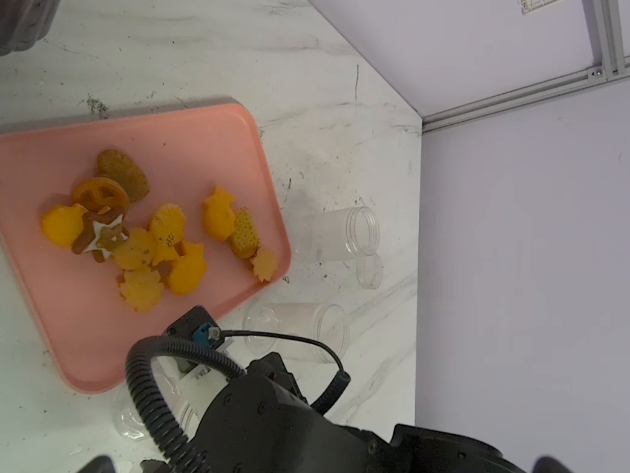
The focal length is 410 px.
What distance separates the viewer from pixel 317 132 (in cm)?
66.7

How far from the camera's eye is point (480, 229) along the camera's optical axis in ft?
2.974

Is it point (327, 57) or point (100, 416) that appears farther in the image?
point (327, 57)

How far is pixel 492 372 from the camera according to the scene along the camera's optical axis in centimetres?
82.9

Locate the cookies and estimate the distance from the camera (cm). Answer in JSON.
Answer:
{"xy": [135, 252], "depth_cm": 40.2}

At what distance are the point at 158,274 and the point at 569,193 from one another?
0.785 meters

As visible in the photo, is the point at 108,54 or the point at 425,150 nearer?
the point at 108,54

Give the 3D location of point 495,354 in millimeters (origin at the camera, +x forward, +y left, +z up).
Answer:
(831, -379, -232)

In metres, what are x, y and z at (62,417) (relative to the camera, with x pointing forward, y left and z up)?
(0.359, 0.219, -0.148)

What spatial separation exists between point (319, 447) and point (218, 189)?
1.189ft

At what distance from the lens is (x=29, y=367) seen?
34.4cm

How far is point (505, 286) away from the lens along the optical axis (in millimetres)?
846

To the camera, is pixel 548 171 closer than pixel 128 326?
No

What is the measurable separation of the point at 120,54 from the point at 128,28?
31mm

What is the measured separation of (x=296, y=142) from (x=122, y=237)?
0.314 m

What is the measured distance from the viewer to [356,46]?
79.6 cm

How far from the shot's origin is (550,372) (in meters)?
0.761

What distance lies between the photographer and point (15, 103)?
0.355 m
